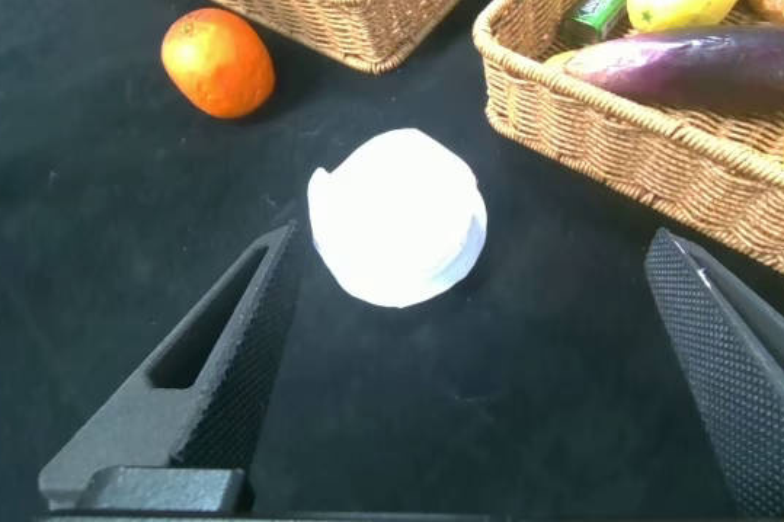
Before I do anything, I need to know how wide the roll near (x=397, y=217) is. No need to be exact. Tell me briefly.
The roll near (x=397, y=217): about 10 centimeters.
